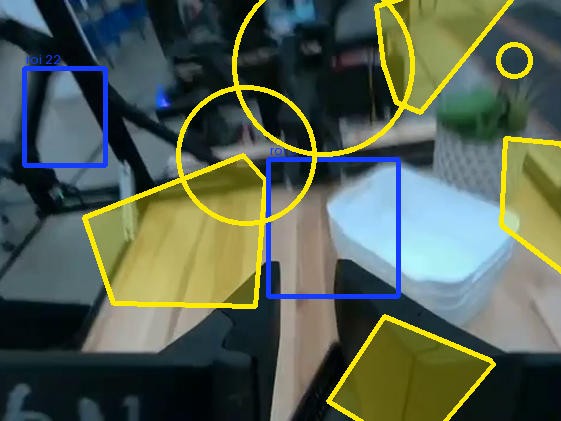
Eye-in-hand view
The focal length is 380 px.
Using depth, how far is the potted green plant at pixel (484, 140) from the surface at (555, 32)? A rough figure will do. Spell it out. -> three hundred thirty-eight centimetres
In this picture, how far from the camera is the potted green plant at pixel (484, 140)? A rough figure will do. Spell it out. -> fifty-five centimetres
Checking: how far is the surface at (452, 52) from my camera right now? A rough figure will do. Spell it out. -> three hundred eight centimetres
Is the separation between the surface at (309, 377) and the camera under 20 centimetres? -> no
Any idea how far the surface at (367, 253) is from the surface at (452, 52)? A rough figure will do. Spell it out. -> three hundred nineteen centimetres
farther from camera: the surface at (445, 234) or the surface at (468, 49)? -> the surface at (468, 49)
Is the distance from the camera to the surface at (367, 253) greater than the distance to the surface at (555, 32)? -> no
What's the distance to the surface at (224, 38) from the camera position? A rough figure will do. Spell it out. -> forty-one centimetres
